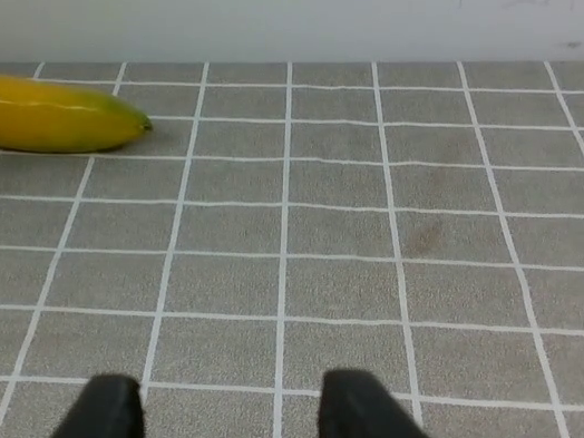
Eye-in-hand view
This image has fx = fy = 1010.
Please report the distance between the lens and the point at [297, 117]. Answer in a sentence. The point at [297, 117] has a depth from the camera of 0.538 m.
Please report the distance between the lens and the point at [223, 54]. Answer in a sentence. The point at [223, 54] has a depth from the camera of 0.601 m.
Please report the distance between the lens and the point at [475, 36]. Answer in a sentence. The point at [475, 36] has a depth from the camera of 0.592 m.
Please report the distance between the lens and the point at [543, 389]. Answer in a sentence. The point at [543, 389] has a depth from the camera of 0.366 m.
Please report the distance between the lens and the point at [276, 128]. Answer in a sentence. The point at [276, 128] has a depth from the camera of 0.528 m.
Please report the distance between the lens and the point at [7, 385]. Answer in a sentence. The point at [7, 385] has a depth from the camera of 0.363 m.
